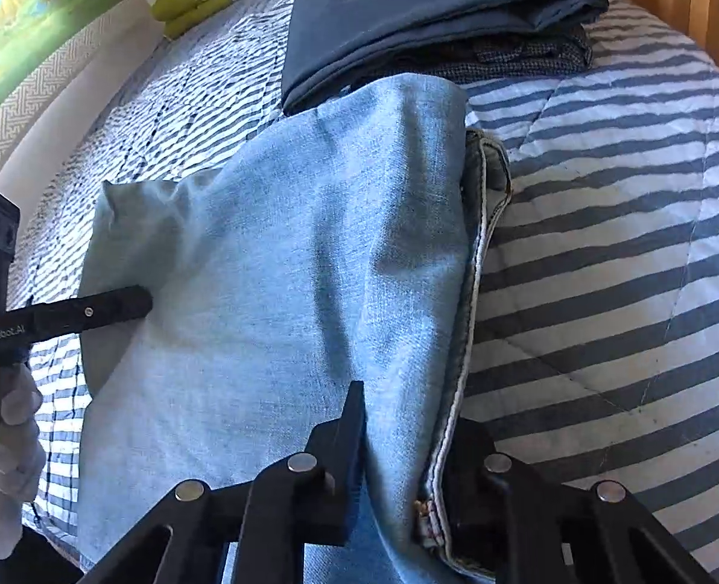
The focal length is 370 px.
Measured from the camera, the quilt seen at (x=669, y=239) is 136 millimetres away.
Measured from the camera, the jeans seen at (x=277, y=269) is 167 millimetres away.
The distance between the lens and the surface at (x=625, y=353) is 127 millimetres.
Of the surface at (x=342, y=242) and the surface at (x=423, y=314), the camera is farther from the surface at (x=342, y=242).
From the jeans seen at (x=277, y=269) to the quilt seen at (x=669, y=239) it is 193 millimetres.
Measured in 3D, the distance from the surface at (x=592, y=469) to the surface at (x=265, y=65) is 509 millimetres.
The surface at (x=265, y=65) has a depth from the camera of 403 millimetres.
